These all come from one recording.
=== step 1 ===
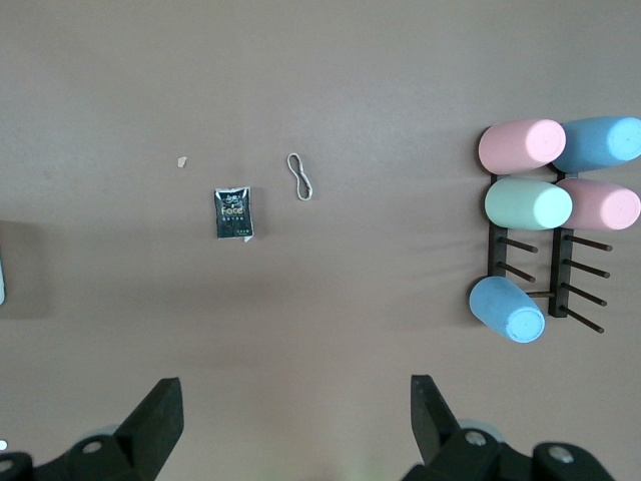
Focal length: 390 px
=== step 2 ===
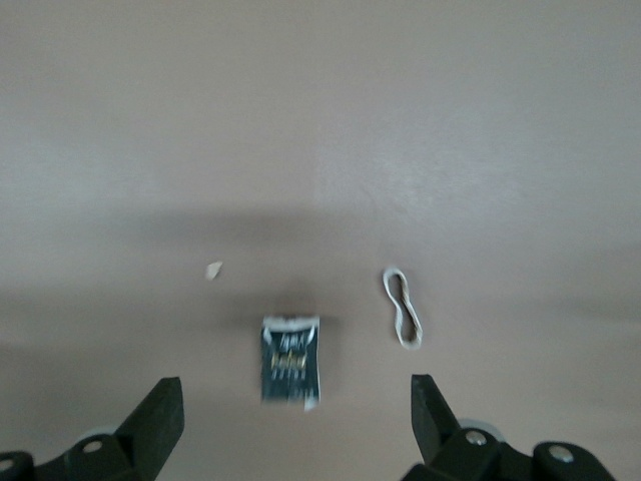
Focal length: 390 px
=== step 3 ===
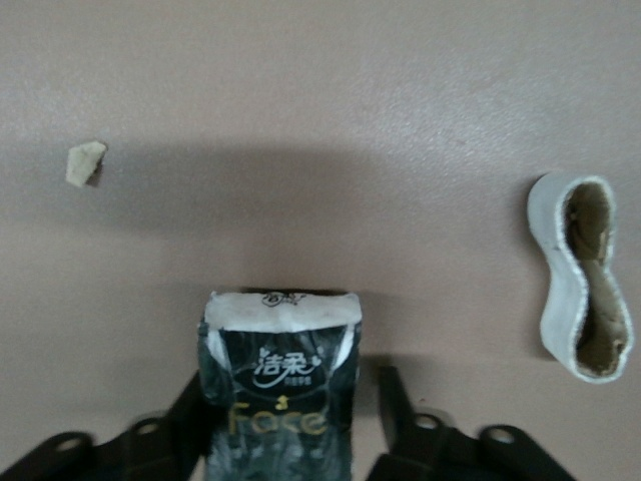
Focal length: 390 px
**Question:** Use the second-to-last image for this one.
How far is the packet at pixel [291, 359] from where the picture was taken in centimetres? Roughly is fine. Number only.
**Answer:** 35

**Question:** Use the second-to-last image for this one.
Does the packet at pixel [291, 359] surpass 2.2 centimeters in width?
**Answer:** yes

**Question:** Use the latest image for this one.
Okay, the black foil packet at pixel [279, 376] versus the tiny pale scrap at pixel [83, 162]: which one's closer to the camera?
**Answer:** black foil packet

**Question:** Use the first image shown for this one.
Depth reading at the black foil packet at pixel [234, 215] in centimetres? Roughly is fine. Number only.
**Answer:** 59

